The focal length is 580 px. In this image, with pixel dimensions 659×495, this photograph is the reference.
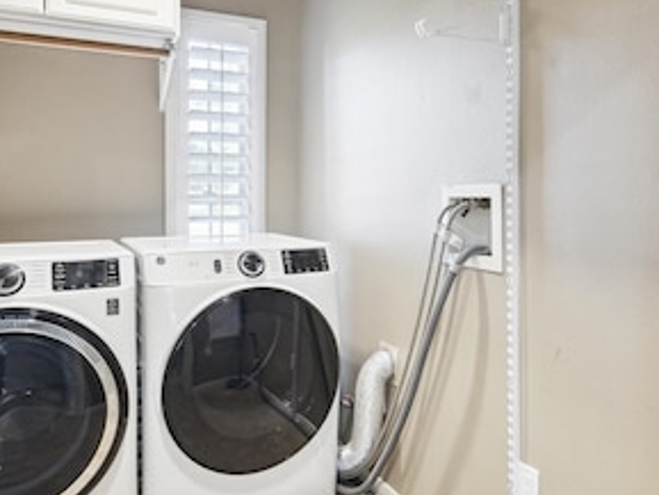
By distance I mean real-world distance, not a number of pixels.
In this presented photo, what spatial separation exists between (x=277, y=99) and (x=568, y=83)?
174cm

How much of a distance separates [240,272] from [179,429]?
520 millimetres

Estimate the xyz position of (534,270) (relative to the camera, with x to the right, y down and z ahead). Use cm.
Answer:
(53, 5, 145)

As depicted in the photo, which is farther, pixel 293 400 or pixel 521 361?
pixel 293 400

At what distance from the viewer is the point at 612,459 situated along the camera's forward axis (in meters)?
1.27

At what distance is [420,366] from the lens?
1.90 metres

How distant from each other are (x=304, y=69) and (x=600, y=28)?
1.75 metres

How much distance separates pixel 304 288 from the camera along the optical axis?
2036mm

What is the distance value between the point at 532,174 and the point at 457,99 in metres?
0.41

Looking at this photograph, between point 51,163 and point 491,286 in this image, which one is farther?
point 51,163

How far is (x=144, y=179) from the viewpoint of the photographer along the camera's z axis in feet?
8.48

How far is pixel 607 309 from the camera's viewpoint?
4.15 feet

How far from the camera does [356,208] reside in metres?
2.35

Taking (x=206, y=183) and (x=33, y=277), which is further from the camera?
(x=206, y=183)

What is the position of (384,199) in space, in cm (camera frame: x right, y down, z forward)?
(21, -19, 215)

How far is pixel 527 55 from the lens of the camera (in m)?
1.42

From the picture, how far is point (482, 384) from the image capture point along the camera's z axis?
168cm

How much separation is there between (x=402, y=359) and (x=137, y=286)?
94cm

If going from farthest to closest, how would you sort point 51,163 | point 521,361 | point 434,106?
point 51,163
point 434,106
point 521,361

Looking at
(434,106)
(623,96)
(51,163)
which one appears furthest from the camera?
(51,163)

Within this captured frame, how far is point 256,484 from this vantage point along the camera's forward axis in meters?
2.02

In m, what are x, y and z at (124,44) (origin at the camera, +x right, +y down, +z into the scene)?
(-0.81, -0.82, 2.28)

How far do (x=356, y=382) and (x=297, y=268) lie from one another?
0.58 meters
